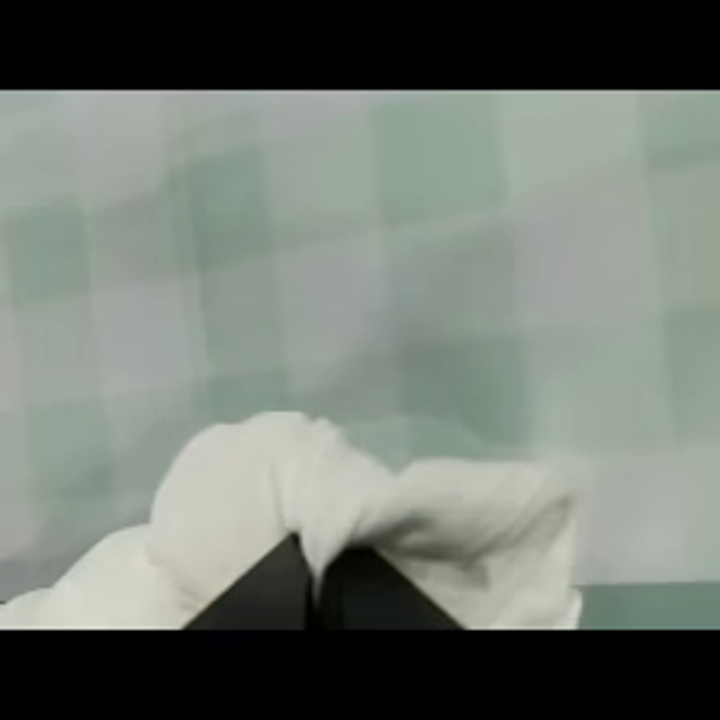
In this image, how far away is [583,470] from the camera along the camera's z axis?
0.712 feet

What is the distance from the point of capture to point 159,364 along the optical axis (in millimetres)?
269

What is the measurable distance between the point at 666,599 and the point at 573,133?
0.450 ft

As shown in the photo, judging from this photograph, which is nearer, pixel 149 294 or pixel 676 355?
pixel 676 355

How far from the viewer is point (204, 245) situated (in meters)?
0.261

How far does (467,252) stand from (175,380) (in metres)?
0.112

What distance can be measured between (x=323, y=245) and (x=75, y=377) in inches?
4.33

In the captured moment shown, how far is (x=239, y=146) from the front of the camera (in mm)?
255

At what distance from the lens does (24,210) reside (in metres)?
0.285

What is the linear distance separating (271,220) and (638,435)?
0.135 meters

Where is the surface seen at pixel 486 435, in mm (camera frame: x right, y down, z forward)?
(54, 11, 227)

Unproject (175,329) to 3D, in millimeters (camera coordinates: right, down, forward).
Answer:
(-50, -26, 267)

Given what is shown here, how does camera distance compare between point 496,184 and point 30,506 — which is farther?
point 30,506

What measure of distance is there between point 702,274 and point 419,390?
0.086 m

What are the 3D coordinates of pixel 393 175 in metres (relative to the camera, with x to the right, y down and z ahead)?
(0.026, -0.072, 0.236)

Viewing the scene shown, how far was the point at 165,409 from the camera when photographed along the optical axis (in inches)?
10.60

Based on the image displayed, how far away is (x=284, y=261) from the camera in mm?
251

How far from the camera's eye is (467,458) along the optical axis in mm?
230

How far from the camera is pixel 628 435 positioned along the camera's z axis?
0.696 feet

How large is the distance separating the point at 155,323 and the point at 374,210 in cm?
8.9

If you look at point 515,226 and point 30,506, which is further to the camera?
point 30,506
